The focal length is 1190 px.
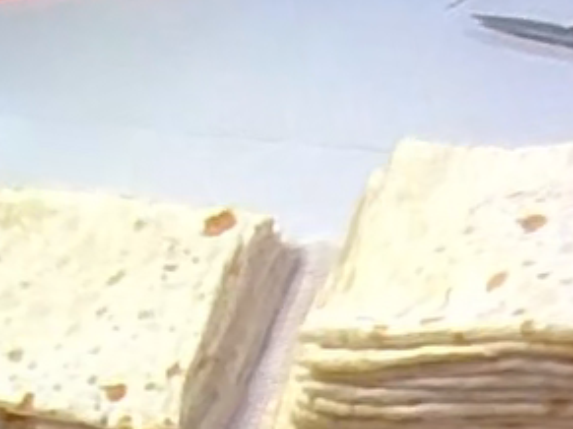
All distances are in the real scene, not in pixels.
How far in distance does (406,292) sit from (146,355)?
13.1cm

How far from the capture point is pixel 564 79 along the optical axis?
2.501 ft

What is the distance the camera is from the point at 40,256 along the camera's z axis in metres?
0.645

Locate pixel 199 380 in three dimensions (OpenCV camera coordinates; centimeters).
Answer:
(-4.0, 7.8, 56.8)

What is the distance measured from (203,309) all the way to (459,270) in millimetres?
134

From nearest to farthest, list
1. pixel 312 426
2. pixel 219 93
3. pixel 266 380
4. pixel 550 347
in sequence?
pixel 550 347 < pixel 312 426 < pixel 266 380 < pixel 219 93

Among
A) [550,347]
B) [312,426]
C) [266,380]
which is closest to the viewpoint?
[550,347]

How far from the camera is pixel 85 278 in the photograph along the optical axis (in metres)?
0.628

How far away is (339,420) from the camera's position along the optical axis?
51.7 cm

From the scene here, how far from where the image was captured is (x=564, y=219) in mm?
523

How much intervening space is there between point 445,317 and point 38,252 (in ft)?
0.824

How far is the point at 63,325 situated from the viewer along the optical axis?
0.603 metres

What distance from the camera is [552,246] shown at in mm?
506

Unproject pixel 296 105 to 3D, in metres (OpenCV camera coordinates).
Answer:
(0.007, -0.071, 0.778)

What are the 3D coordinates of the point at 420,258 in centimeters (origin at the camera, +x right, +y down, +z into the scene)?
(6.1, 2.0, 54.3)

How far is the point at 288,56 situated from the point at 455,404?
37.2 centimetres

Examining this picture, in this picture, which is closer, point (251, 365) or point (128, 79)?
point (251, 365)

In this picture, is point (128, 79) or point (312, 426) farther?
point (128, 79)

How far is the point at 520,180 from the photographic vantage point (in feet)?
1.847

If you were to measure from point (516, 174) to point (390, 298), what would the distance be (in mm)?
92

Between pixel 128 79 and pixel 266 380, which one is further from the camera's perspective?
pixel 128 79

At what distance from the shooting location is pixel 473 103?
780mm

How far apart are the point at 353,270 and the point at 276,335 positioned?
0.054 meters
